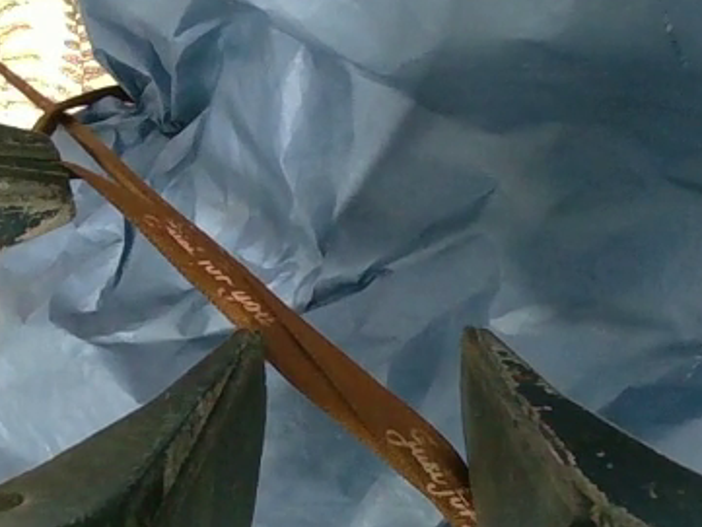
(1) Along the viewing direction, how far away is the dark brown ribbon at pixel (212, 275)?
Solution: 0.156 m
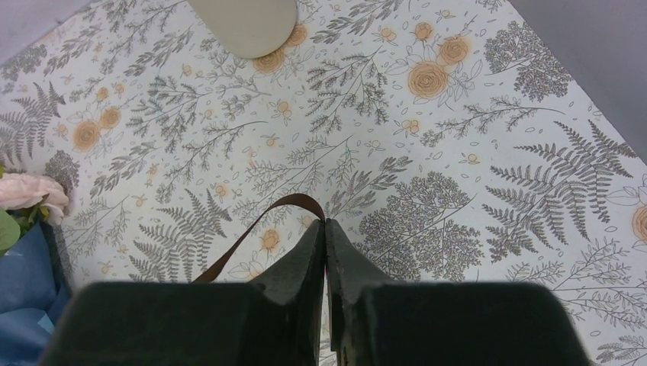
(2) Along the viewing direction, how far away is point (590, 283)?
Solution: 0.281 m
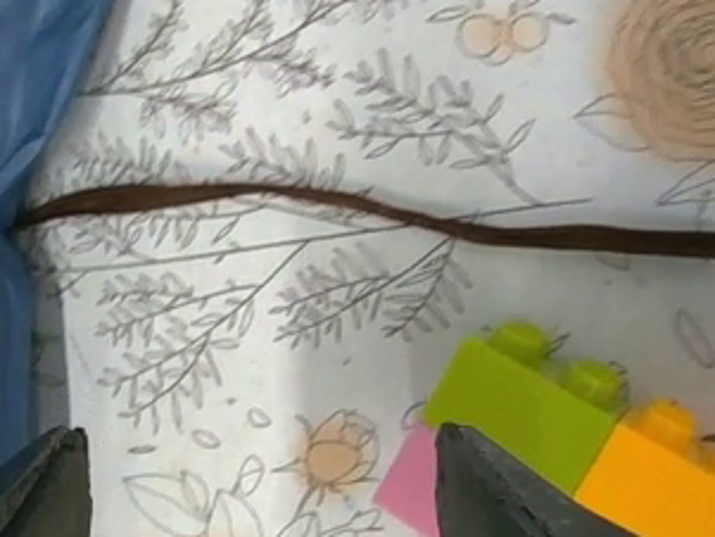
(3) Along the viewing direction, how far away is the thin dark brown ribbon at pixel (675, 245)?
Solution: 0.214 m
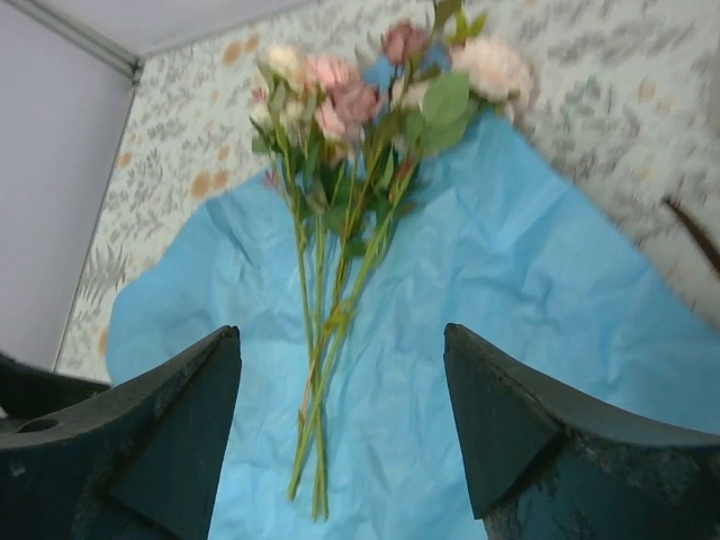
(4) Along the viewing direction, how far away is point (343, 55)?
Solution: 0.568 m
